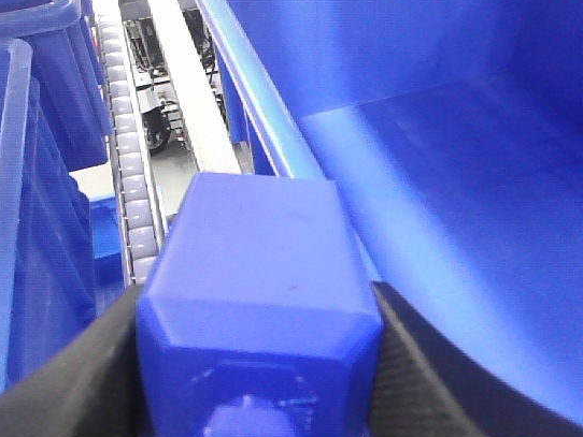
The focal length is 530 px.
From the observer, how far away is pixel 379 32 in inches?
20.37

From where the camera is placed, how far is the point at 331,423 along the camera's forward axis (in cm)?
8.6

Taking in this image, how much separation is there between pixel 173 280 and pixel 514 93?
1.838 ft

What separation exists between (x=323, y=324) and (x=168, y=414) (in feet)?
0.097

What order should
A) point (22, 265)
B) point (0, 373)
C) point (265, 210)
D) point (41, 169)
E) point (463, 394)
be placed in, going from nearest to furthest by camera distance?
point (463, 394) → point (265, 210) → point (0, 373) → point (22, 265) → point (41, 169)

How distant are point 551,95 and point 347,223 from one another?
506mm

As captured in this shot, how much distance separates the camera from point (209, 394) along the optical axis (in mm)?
82

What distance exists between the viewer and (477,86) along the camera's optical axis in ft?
1.917

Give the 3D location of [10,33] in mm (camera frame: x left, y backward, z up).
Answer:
(214, -388, 141)

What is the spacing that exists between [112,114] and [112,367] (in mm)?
578

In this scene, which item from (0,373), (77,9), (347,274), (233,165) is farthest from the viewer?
(233,165)

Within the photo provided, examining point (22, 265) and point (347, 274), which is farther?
point (22, 265)

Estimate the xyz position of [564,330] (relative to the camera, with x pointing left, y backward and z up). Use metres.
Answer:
(-0.188, -0.389, -0.077)

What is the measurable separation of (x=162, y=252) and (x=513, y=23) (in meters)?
0.558

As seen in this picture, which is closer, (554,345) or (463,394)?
(463,394)

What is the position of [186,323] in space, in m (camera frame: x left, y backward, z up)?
(0.016, -0.083, -0.016)

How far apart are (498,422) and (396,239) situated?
38.4 cm

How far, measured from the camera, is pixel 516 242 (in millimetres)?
442

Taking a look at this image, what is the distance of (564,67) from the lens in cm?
52.1

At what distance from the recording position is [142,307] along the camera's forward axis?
0.089 meters

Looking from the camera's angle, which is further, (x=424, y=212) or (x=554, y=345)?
(x=424, y=212)

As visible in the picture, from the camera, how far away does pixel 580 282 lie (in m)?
0.414

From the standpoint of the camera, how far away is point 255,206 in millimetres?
126
